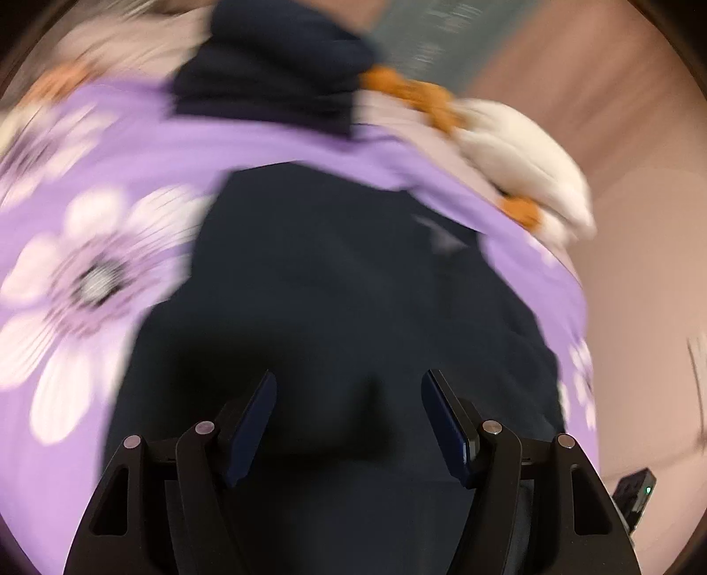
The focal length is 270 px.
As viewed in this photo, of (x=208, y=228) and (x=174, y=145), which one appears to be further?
(x=174, y=145)

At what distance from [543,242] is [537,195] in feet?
0.379

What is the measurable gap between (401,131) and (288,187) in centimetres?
24.5

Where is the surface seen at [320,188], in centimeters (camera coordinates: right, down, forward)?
(-3.7, -13.2, 29.4)

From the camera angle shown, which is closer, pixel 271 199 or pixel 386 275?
pixel 271 199

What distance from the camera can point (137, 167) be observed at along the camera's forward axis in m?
0.204

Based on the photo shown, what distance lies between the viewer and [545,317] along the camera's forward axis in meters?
0.483

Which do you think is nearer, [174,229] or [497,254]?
[174,229]

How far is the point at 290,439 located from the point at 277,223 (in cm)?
18.4

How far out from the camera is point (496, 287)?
393 millimetres

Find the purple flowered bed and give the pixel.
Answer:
[89, 274]

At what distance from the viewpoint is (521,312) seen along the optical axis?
40.0cm

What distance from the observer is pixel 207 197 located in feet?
0.779

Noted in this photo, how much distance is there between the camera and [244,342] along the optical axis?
170mm

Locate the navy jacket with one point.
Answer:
(353,287)

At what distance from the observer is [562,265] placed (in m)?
0.542

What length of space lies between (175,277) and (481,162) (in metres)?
0.628

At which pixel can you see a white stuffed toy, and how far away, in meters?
(520, 155), 0.451 meters

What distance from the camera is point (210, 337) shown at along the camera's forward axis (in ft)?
0.545

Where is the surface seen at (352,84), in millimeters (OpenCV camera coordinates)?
(0, -315, 302)
